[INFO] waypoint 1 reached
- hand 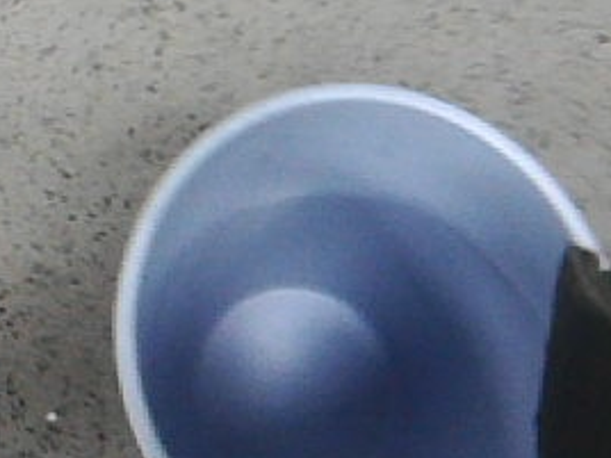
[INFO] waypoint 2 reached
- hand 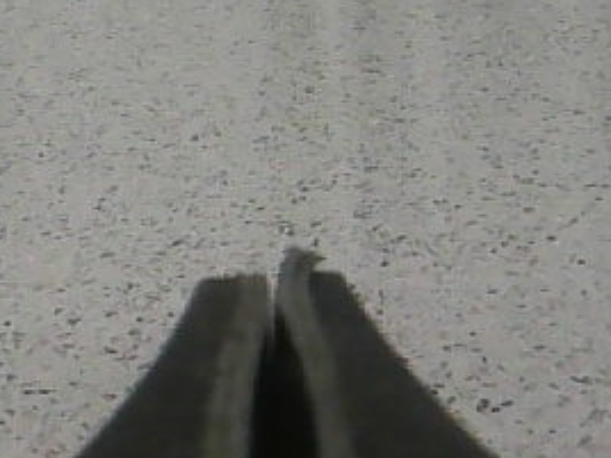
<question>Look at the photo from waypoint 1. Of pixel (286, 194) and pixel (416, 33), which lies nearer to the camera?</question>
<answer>Pixel (286, 194).</answer>
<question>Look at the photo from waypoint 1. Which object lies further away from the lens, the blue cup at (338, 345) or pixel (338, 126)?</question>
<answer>The blue cup at (338, 345).</answer>
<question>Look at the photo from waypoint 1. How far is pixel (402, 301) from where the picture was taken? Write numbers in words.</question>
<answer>Twenty-six centimetres.</answer>
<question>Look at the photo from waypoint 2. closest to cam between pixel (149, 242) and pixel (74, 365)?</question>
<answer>Pixel (74, 365).</answer>
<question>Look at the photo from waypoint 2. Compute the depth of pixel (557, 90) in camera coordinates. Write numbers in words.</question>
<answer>Thirty-four centimetres.</answer>
